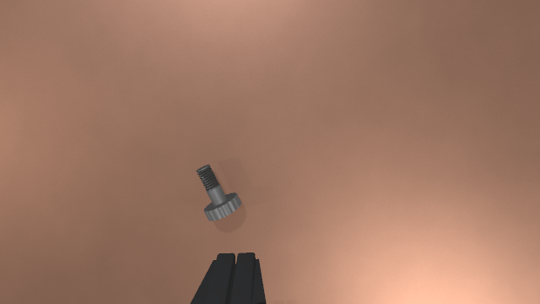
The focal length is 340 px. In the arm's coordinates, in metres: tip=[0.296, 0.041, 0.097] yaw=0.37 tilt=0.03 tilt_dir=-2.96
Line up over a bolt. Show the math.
Bolt: pixel (217, 196)
Going straight down, the gripper lands at: (253, 193)
Offset right in the picture ≈ -0.018 m
Offset up in the picture ≈ 0.004 m
Picture right, in the arm's axes = (cos(yaw), sin(yaw)) = (cos(0.37), sin(0.37)) = (0.932, 0.362)
Picture up, in the arm's axes = (-sin(yaw), cos(yaw)) = (-0.362, 0.932)
Move = offset right × picture right + offset up × picture up = -0.018 × (0.932, 0.362) + 0.004 × (-0.362, 0.932) = (-0.018, -0.003) m
Goal = tip + move = (0.296, 0.041) + (-0.018, -0.003) = (0.278, 0.038) m
Distance to move = √((-0.018)² + (-0.003)²) = 0.018 m
Lined up before the move (within 0.02 m)? 0.018 < 0.02, so yes
